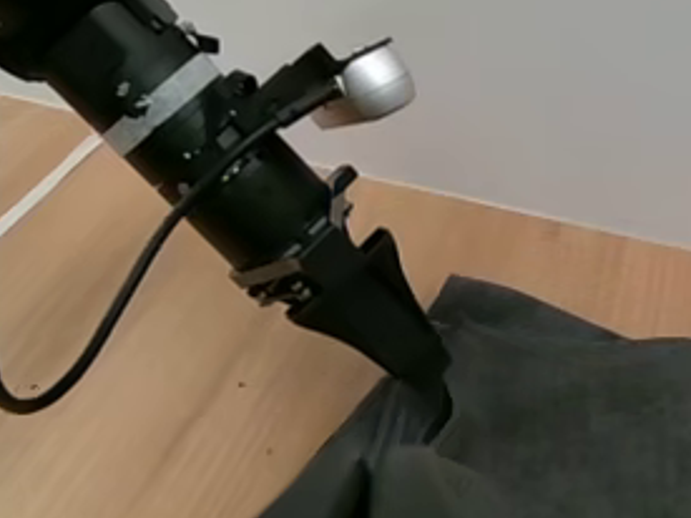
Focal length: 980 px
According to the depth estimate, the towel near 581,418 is 19.0in from the camera.
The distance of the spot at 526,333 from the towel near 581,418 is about 2.7in.
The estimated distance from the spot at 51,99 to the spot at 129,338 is 10.7in.
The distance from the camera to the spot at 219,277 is 24.0in.
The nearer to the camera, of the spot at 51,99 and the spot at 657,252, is the spot at 657,252.
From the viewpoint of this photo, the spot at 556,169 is 24.0in away.
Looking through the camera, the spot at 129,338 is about 22.6in away.
